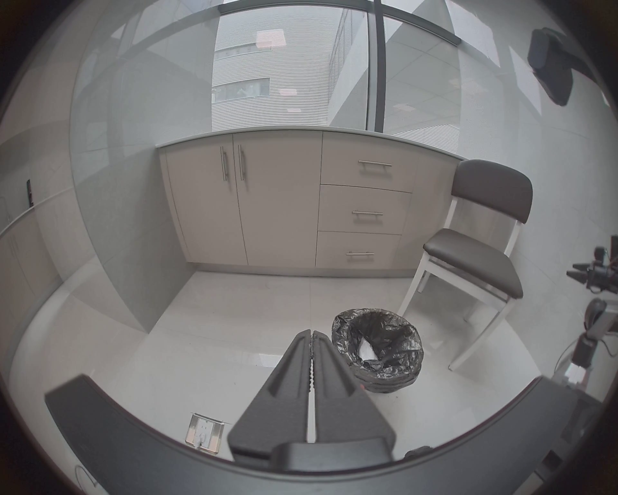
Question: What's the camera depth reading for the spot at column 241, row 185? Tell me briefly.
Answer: Approximately 68.7 centimeters.

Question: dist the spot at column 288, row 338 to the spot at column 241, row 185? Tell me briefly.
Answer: 69.8 centimeters

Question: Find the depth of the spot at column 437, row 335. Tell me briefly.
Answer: 62.1 centimeters.

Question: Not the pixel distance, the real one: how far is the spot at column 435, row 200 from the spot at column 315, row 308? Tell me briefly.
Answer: Around 82.6 centimeters, point to point.

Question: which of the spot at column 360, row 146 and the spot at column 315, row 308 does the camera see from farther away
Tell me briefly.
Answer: The spot at column 315, row 308 is more distant.

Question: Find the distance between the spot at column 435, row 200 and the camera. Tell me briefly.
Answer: That's 70.8 centimeters.

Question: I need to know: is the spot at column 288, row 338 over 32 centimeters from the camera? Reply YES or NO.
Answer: YES

